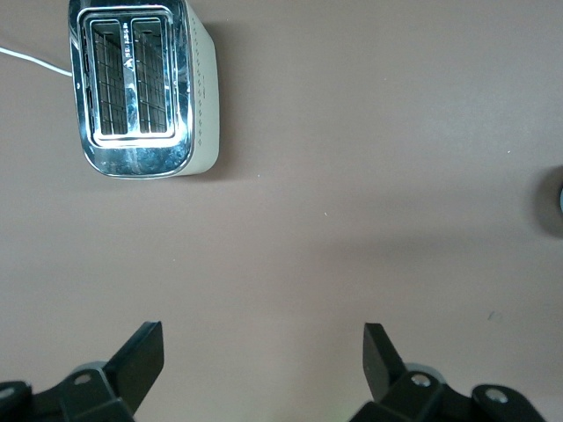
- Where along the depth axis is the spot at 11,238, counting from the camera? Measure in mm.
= 647
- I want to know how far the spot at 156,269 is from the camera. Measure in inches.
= 25.4
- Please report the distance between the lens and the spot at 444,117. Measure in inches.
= 23.1
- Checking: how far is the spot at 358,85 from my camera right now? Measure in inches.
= 23.0
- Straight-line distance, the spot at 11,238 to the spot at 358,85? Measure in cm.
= 70.5
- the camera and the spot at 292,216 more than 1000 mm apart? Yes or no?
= no
